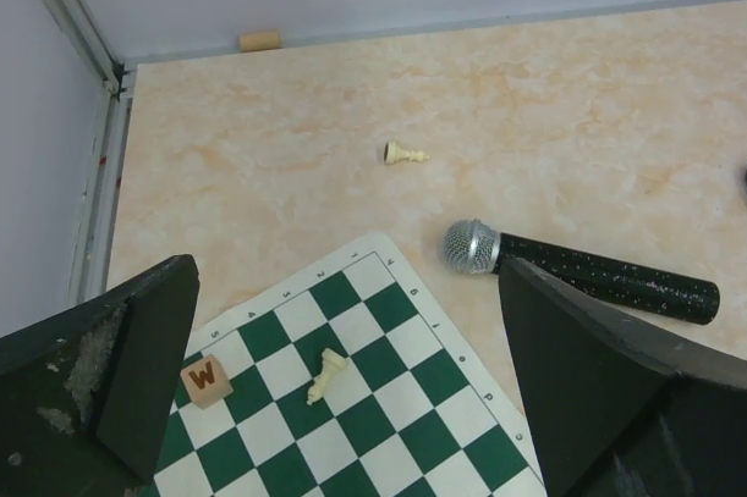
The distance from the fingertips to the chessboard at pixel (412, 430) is 0.33m.
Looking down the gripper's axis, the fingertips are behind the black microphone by 0.16m.
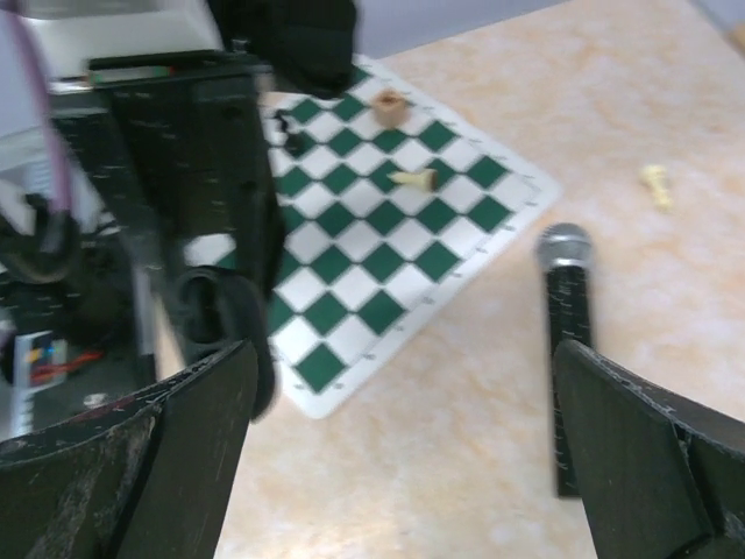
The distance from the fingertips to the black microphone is 0.31m.
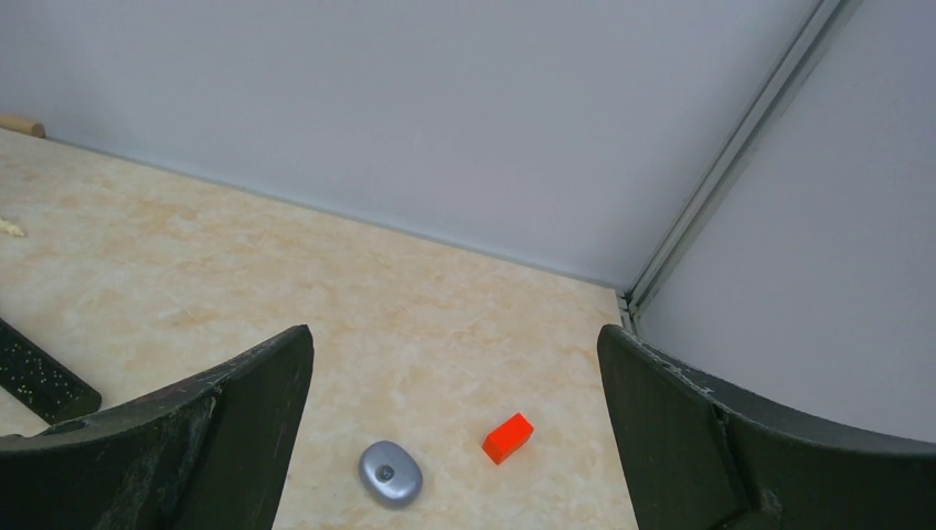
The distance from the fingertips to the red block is 0.38m.
